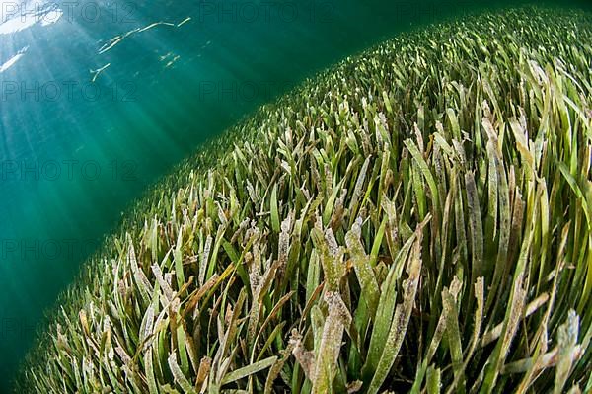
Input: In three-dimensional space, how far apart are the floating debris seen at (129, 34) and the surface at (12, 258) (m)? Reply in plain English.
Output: A straight line from the floating debris seen at (129, 34) to the surface at (12, 258) would be 0.90 metres long.
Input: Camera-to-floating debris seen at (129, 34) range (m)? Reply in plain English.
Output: The distance from the camera to the floating debris seen at (129, 34) is 2.04 metres.
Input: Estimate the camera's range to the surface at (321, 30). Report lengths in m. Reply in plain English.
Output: From the viewpoint of this photo, the surface at (321, 30) is 2.64 metres away.
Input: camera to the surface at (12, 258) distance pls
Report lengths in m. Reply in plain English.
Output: The surface at (12, 258) lies at roughly 1.58 metres from the camera.
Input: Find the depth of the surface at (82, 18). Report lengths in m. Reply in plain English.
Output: The distance between the camera and the surface at (82, 18) comes out to 1.89 metres.
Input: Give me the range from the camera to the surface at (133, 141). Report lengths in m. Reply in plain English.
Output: The range from the camera to the surface at (133, 141) is 1.95 metres.
